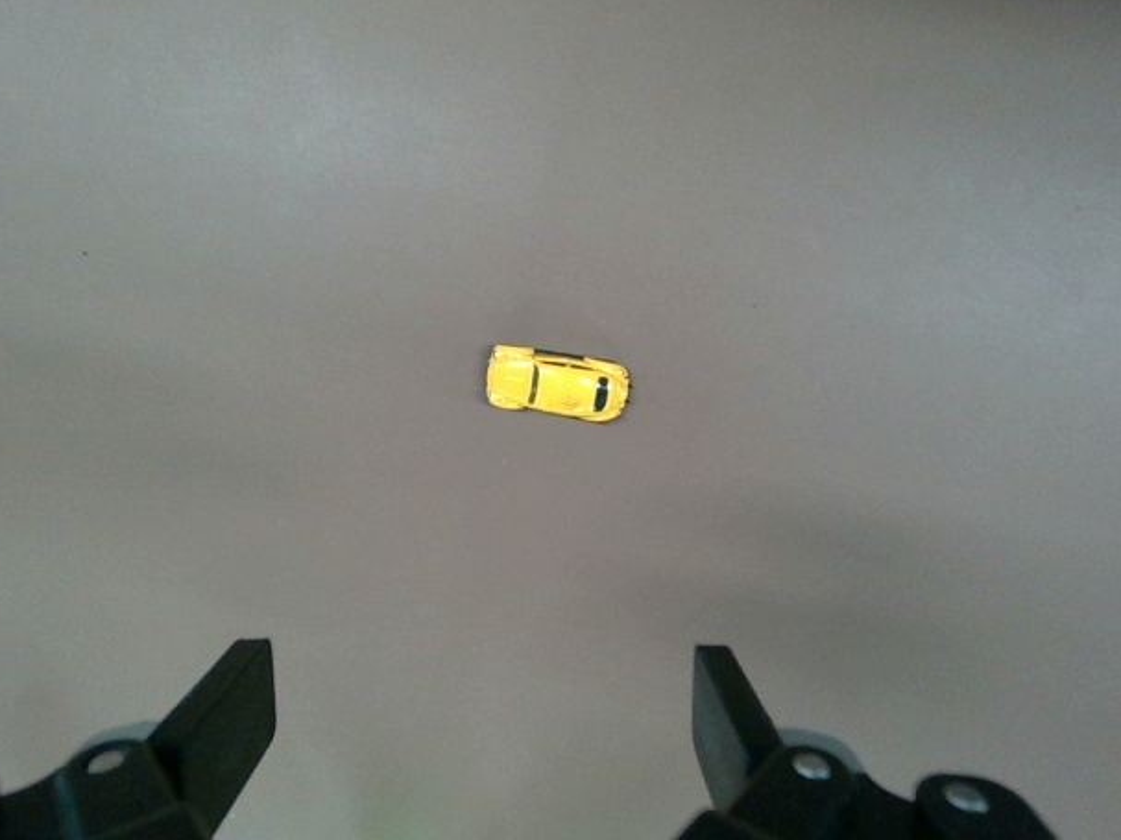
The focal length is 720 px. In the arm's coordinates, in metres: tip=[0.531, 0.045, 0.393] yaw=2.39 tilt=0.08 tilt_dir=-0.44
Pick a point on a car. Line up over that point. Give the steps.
Car: pixel (575, 386)
Spot straight below the gripper: (552, 411)
Gap right in the image ≈ 0.016 m
Gap up in the image ≈ 0.019 m
Image right, in the arm's axes = (cos(yaw), sin(yaw)) = (cos(2.39), sin(2.39)) = (-0.731, 0.683)
Image up, in the arm's axes = (-sin(yaw), cos(yaw)) = (-0.683, -0.731)
Move = gap right · image right + gap up · image up = 0.016 · (-0.731, 0.683) + 0.019 · (-0.683, -0.731) = (-0.025, -0.003) m
Goal = tip + move = (0.531, 0.045) + (-0.025, -0.003) = (0.506, 0.042) m
Length of the move = √((-0.025)² + (-0.003)²) = 0.025 m
Lined up already (within 0.02 m)? 0.025 ≥ 0.02, so no
